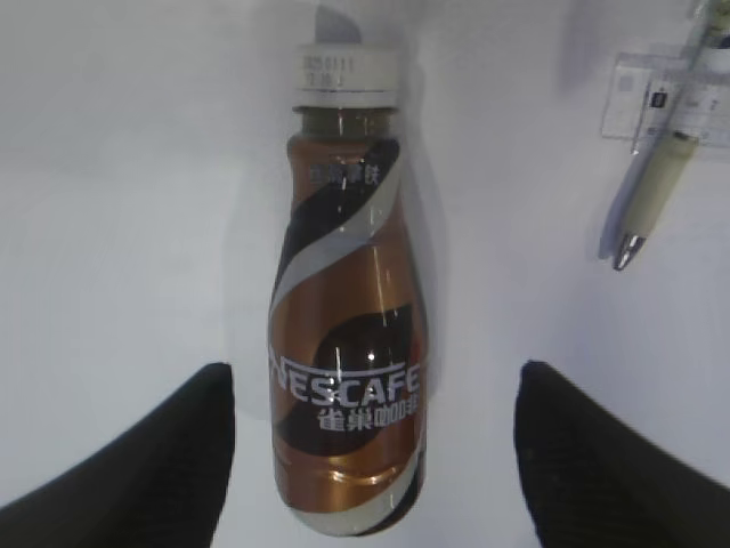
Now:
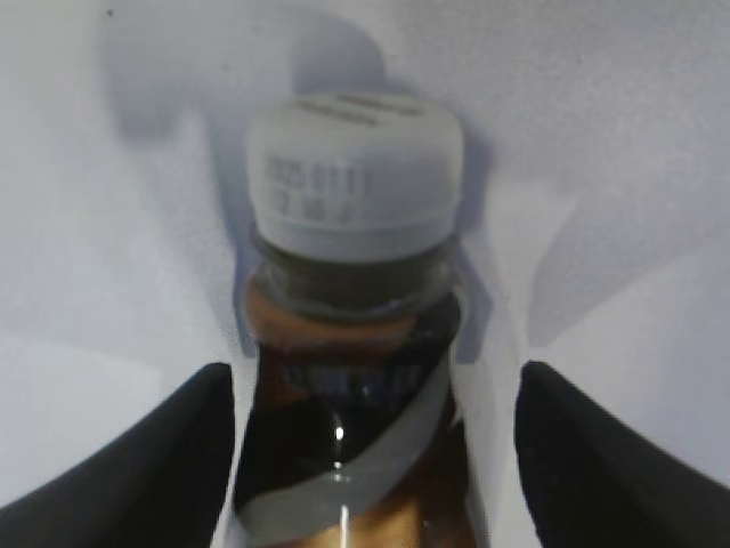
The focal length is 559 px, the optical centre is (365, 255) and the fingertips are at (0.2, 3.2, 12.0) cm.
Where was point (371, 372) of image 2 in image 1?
[354, 166]
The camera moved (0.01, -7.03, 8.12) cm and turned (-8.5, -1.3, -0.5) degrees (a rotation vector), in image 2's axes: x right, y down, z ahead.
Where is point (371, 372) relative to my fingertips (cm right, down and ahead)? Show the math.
In image 1: (354, 166)
Lens distortion: small
Without the rotation = (354, 166) rotated by (8.5, 1.3, 0.5) degrees = (368, 78)
Disparity in y = 78 - 372 = -294 px
Pixels from centre = 78 - 255 = -177 px
Depth = (focal length · move down - pixels from centre · move ahead) / disparity = (559 · (-7.03) - (-177) · 8.12) / (-294) = (-3929.77 - (-1437.24)) / (-294) = -2492.53 / (-294) = 8.5 cm
Right of the camera = (x - centre x) · depth / focal length = (371 - 365) · 8.5 / 559 = 0.1 cm
Down from the camera = (y - centre y) · depth / focal length = (372 - 255) · 8.5 / 559 = 1.8 cm
Offset = (right, down, depth) - fingertips = (0.1, 1.8, 8.5) - (0.2, 3.2, 12.0) = (-0.1, -1.4, -3.5) cm
Between the fingers? no
